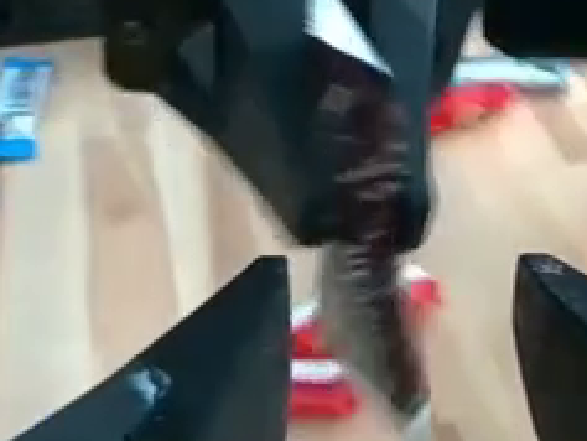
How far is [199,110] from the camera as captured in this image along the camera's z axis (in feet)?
0.501

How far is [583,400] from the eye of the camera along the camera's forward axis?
84mm

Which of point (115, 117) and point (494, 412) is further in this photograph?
point (115, 117)

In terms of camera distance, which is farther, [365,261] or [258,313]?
[365,261]

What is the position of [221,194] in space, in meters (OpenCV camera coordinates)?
(-0.040, -0.015, 0.461)

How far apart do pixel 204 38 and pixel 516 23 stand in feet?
0.280

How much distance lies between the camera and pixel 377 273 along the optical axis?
11.3 cm

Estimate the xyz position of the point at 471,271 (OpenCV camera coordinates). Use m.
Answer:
(0.093, 0.026, 0.419)

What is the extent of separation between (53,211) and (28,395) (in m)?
0.117

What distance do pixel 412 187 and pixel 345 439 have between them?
263 mm

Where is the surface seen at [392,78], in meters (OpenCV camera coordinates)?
(0.015, -0.022, 0.120)

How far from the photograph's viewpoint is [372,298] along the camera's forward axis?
11.5 centimetres

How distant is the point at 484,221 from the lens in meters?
0.443

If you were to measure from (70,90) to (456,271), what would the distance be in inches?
10.96

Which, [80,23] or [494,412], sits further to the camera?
[80,23]

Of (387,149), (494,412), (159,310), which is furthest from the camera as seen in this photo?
(159,310)

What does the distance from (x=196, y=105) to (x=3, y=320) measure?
283 mm

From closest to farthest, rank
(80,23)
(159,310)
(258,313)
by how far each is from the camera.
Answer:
(258,313) → (159,310) → (80,23)

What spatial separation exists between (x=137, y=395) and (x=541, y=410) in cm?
5.1

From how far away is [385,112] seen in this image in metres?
0.111

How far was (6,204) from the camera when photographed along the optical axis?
17.99 inches

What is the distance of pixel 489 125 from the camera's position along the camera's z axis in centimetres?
50.2

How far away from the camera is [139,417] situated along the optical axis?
6.6 centimetres
